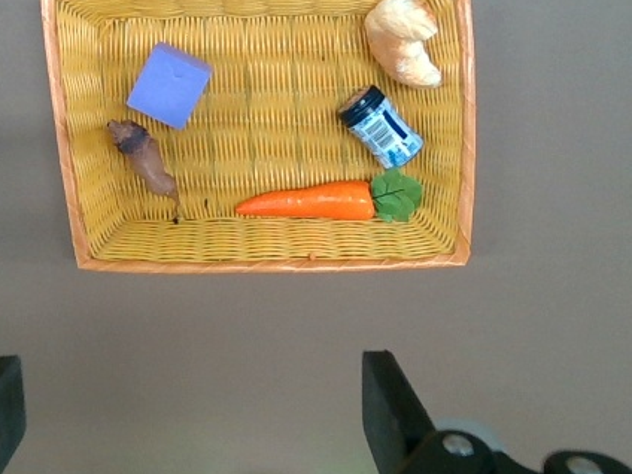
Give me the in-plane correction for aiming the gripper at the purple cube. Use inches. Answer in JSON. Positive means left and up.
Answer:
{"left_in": 1.7, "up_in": 3.2}
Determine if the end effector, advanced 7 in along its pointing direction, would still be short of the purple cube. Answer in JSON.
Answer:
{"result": true}
